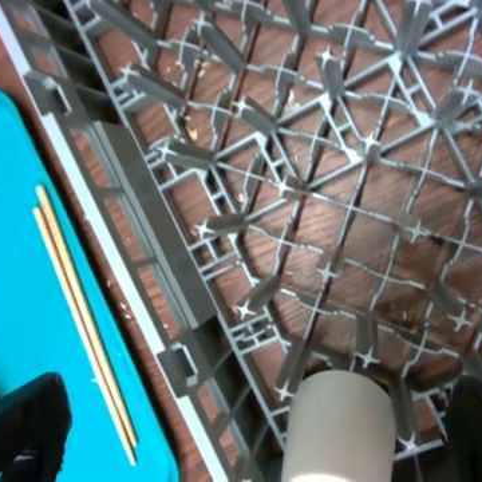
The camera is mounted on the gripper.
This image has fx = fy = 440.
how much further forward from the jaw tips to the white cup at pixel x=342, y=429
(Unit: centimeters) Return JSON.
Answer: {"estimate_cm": 11.8}
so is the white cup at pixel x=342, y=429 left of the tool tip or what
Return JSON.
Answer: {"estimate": false}
